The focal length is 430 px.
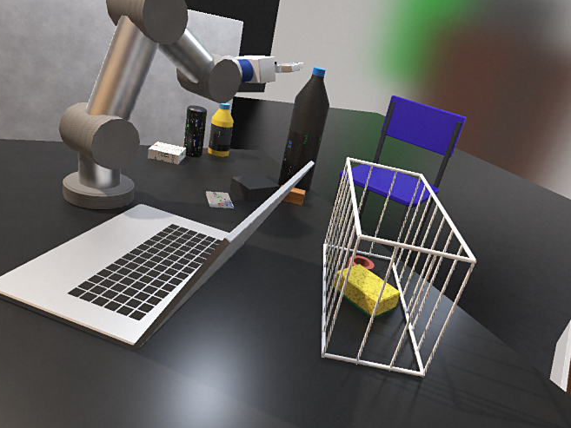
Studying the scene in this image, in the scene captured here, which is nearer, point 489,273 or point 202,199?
point 202,199

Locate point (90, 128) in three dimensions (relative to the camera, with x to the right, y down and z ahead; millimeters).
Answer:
(-344, -150, 789)

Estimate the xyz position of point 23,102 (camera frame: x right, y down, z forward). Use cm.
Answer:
(-78.4, -33.2, 135.1)

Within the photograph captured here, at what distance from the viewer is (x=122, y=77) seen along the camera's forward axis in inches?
31.64

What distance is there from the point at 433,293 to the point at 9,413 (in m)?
0.672

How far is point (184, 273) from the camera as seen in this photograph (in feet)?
2.270

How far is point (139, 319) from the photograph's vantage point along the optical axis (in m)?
0.573

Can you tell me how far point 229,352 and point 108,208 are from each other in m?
0.437

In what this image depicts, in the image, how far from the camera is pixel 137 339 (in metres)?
0.529

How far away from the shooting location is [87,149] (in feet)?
2.617

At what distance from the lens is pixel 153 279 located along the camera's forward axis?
0.661 m

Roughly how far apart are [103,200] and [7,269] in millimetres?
236

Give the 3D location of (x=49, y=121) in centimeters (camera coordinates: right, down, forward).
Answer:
(-73.8, -28.7, 140.5)

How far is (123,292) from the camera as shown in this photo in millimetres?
620

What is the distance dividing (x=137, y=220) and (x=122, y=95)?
9.06 inches

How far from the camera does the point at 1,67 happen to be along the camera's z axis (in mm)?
1287

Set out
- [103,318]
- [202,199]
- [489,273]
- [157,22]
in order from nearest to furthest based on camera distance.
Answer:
[103,318] → [157,22] → [202,199] → [489,273]

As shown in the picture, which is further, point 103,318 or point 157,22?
point 157,22

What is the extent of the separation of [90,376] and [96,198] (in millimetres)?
425

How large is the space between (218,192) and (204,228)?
218 millimetres

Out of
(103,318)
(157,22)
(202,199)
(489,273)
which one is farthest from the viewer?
(489,273)

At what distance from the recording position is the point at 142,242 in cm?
75.1
